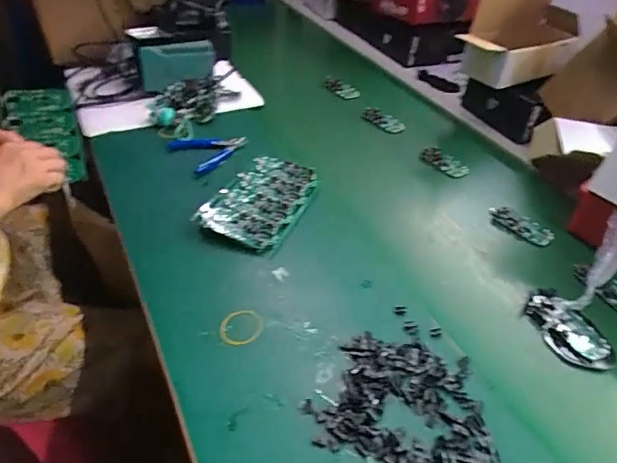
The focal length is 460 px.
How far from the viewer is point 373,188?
83.4cm

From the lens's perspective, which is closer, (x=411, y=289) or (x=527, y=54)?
(x=411, y=289)

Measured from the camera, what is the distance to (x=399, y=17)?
3.695ft

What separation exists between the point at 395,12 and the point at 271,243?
0.768m

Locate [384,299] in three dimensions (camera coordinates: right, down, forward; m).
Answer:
(0.094, 0.084, 0.567)

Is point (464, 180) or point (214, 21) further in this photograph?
point (214, 21)

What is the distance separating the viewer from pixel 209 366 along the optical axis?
50.0 centimetres

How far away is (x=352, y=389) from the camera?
1.564 feet

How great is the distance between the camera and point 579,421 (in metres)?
0.464

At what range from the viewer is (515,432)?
44.6cm

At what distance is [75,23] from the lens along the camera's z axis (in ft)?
3.202

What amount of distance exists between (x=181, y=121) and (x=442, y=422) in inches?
27.54

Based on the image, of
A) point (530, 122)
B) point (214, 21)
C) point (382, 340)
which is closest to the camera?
point (382, 340)

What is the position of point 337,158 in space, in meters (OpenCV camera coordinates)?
(0.061, -0.150, 0.953)

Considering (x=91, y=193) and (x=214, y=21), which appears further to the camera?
(x=214, y=21)

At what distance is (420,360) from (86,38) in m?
0.947

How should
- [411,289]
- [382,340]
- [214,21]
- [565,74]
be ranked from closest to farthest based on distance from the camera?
[382,340] → [411,289] → [565,74] → [214,21]

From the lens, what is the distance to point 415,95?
1.086 meters

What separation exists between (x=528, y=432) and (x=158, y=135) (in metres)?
0.716

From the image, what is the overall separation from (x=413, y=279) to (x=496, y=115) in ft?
1.784

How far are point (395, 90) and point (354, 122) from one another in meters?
0.213

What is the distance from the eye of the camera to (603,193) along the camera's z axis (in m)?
0.622

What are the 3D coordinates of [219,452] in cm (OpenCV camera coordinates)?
(-8.0, 20.0, 42.6)
